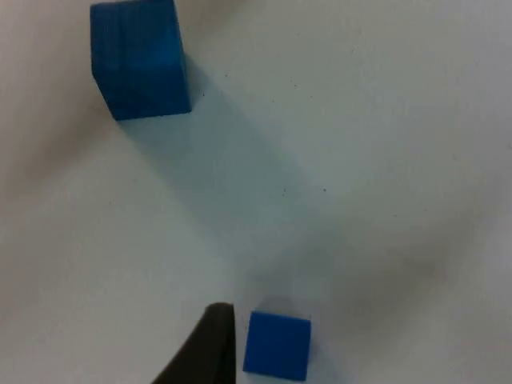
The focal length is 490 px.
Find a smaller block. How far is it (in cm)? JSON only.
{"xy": [276, 345], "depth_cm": 23.2}
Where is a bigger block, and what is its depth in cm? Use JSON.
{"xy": [140, 60], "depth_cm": 28.0}
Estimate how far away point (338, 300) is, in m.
0.27
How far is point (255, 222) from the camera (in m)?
0.29
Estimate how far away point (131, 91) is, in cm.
29.4
